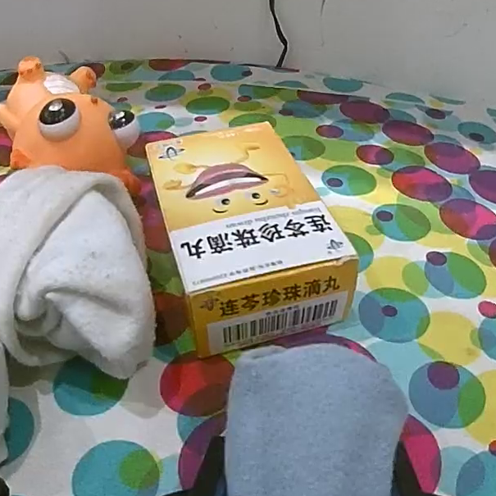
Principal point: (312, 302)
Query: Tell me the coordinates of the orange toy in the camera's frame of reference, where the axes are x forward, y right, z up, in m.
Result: [0.167, -0.090, 0.072]
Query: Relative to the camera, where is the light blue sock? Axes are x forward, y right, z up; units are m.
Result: [0.090, 0.002, -0.032]
